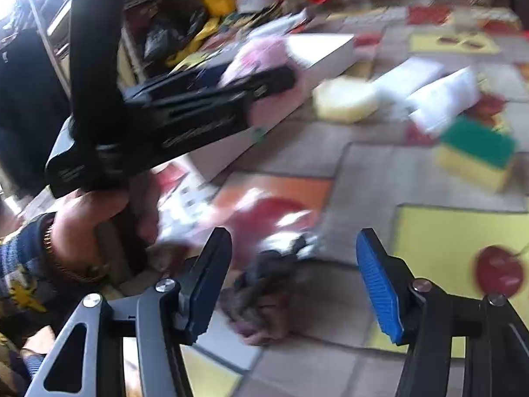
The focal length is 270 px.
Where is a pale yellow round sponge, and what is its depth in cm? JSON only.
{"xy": [344, 100], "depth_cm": 25.5}
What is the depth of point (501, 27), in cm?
36.9
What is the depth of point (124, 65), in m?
1.010
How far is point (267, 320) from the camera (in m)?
0.120
